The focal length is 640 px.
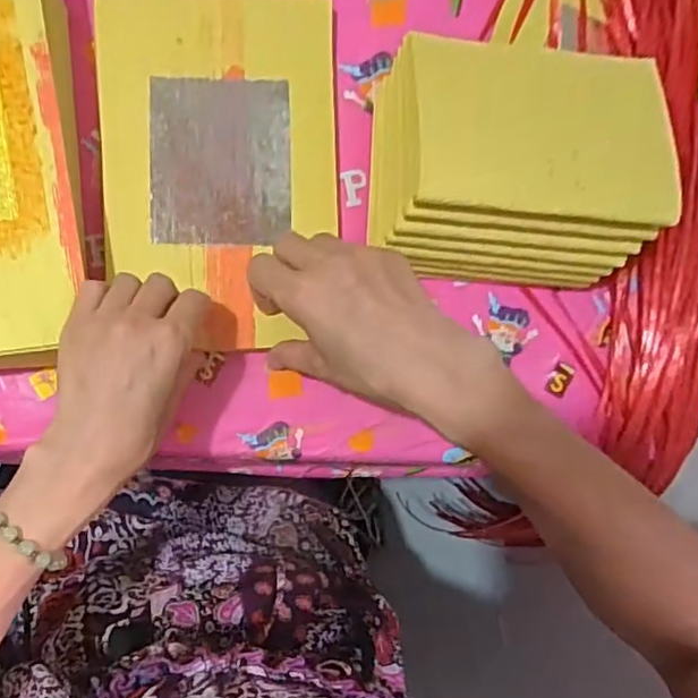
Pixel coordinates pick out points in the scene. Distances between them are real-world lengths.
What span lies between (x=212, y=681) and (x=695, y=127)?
18.62 inches

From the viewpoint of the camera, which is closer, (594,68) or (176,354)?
(176,354)

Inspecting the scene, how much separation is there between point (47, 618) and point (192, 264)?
0.290 meters

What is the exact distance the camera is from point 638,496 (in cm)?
36.1

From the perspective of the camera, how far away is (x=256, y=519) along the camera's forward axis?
0.560 meters

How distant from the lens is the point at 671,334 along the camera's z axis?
0.500 meters

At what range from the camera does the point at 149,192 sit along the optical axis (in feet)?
1.381

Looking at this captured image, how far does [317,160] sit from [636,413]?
0.920 ft

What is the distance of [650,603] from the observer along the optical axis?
35.0 centimetres

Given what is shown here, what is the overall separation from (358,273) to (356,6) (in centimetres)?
23.1

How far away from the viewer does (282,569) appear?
47.8 cm

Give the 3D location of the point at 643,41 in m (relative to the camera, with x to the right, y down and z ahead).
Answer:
(0.179, -0.190, 0.533)

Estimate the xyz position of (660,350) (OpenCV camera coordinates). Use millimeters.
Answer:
(198, 12, 499)

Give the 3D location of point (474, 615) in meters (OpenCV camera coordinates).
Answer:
(0.185, 0.421, 0.993)

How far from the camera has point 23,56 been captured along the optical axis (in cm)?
37.1

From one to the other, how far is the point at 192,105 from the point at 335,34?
0.113 m

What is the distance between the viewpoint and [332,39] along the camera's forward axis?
487 mm

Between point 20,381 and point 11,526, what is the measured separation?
0.132 metres

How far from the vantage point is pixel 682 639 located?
1.126 ft
